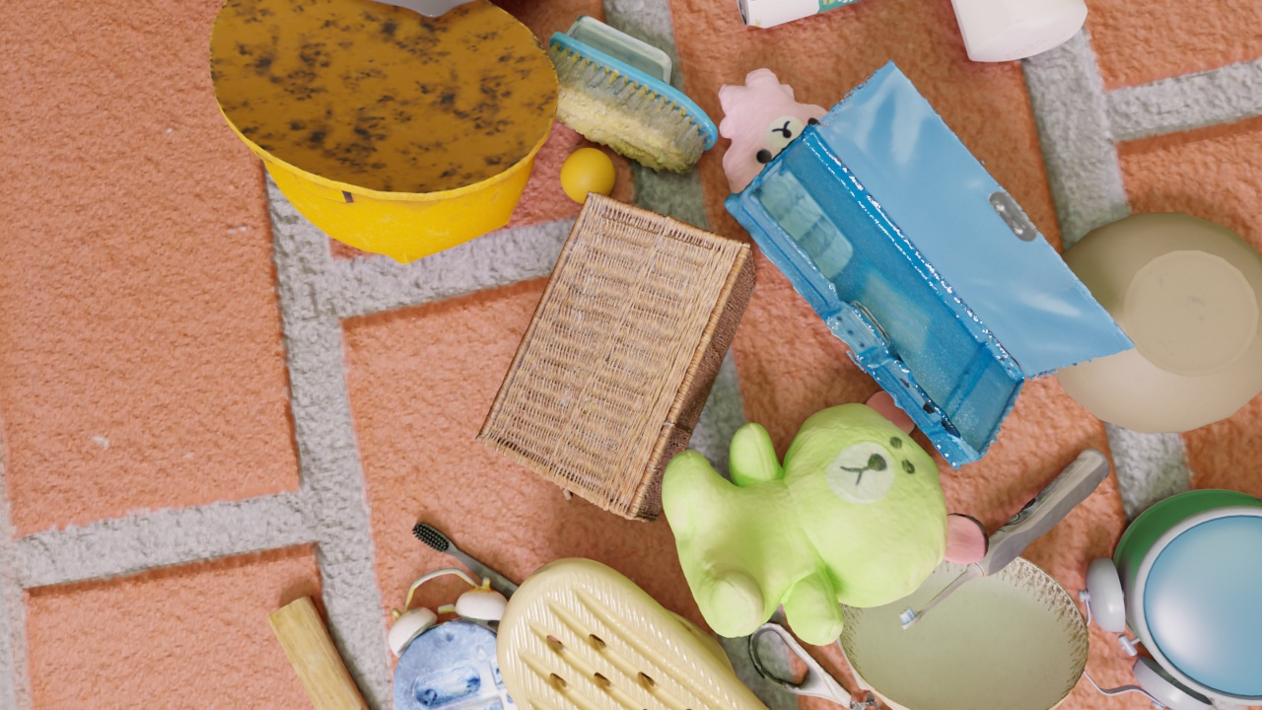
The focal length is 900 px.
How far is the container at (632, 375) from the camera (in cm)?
60.3
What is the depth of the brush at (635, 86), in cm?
65.2
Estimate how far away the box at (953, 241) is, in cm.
55.3
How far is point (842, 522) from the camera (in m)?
0.523
